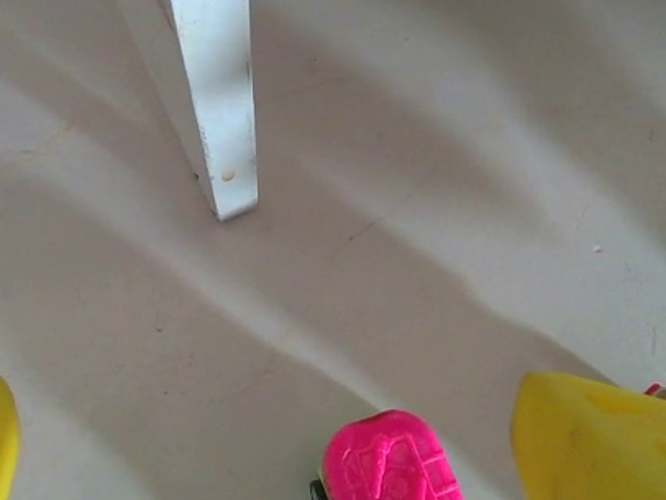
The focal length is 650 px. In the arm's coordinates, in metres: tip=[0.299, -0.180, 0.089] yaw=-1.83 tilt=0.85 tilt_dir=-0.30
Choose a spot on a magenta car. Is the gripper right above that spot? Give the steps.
Magenta car: pixel (384, 494)
Going straight down, the gripper lands at: (251, 421)
Gap right in the image ≈ 0.025 m
Gap up in the image ≈ -0.015 m
Image right, in the arm's axes = (cos(yaw), sin(yaw)) = (cos(-1.83), sin(-1.83)) = (-0.256, -0.967)
Image up, in the arm's axes = (-sin(yaw), cos(yaw)) = (0.967, -0.256)
Move = gap right * image right + gap up * image up = 0.025 * (-0.256, -0.967) + (-0.015) * (0.967, -0.256) = (-0.021, -0.020) m
Goal = tip + move = (0.299, -0.180) + (-0.021, -0.020) = (0.278, -0.200) m
Length of the move = sqrt((-0.021)^2 + (-0.020)^2) = 0.029 m
Lined up (within 0.02 m)? 0.029 >= 0.02, so no
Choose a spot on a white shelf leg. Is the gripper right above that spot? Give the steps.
White shelf leg: pixel (212, 22)
Going straight down, the gripper lands at: (251, 421)
Gap right in the image ≈ -0.008 m
Gap up in the image ≈ 0.052 m
Image right, in the arm's axes = (cos(yaw), sin(yaw)) = (cos(-1.83), sin(-1.83)) = (-0.256, -0.967)
Image up, in the arm's axes = (-sin(yaw), cos(yaw)) = (0.967, -0.256)
Move = gap right * image right + gap up * image up = -0.008 * (-0.256, -0.967) + 0.052 * (0.967, -0.256) = (0.052, -0.006) m
Goal = tip + move = (0.299, -0.180) + (0.052, -0.006) = (0.351, -0.186) m
Length of the move = sqrt(0.052^2 + (-0.006)^2) = 0.052 m
Lined up (within 0.02 m)? 0.052 >= 0.02, so no
